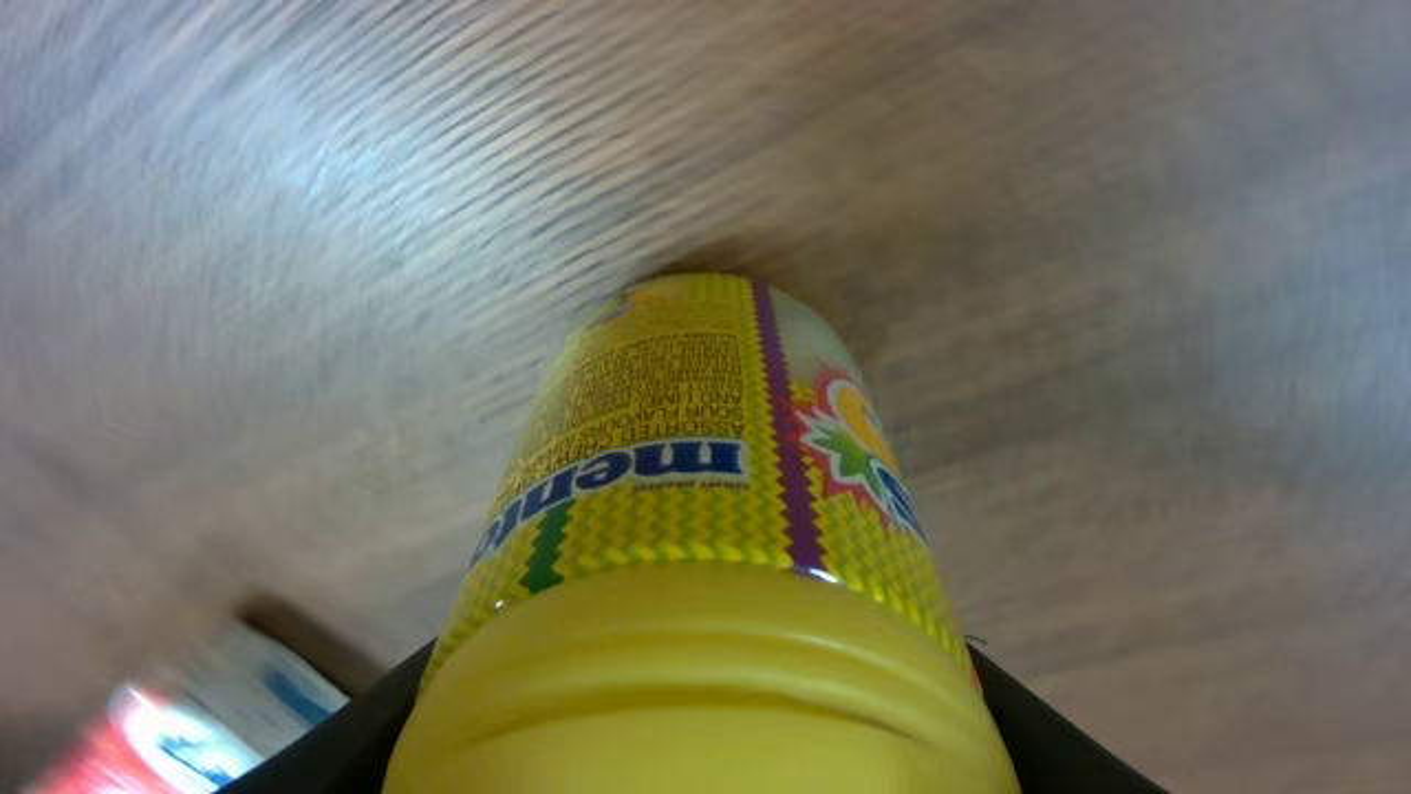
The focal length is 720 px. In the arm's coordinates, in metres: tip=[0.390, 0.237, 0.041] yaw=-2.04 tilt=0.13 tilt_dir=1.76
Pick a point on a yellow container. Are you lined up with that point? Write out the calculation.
Yellow container: pixel (702, 642)
Going straight down, the gripper lands at: (727, 443)
Gap right in the image ≈ 0.004 m
Gap up in the image ≈ 0.032 m, ignoring height (the point only appears below the landing spot because of the viewpoint)
Image right, in the arm's axes = (cos(yaw), sin(yaw)) = (cos(-2.04), sin(-2.04)) = (-0.452, -0.892)
Image up, in the arm's axes = (-sin(yaw), cos(yaw)) = (0.892, -0.452)
Move = gap right * image right + gap up * image up = 0.004 * (-0.452, -0.892) + 0.032 * (0.892, -0.452) = (0.027, -0.018) m
Target = tip + move = (0.390, 0.237) + (0.027, -0.018) = (0.417, 0.219) m
Length of the move = sqrt(0.027^2 + (-0.018)^2) = 0.032 m
Lined up (within 0.02 m)? 0.032 >= 0.02, so no
